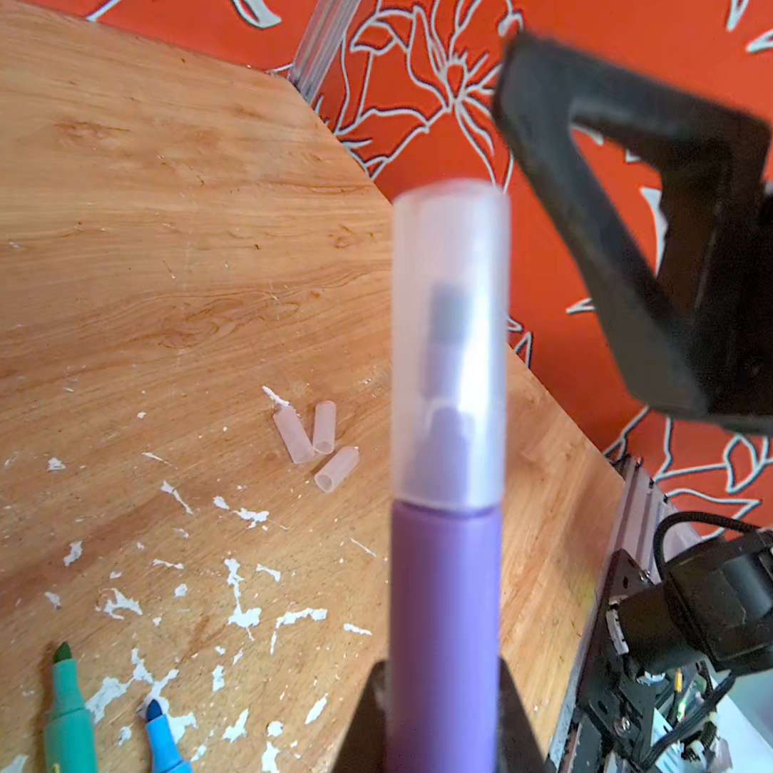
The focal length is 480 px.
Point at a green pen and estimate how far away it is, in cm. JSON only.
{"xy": [71, 756], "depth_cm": 17.5}
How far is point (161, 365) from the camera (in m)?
0.30
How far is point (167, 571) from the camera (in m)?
0.24
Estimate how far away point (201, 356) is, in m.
0.33
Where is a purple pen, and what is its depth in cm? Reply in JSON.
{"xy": [428, 259], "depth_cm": 6.0}
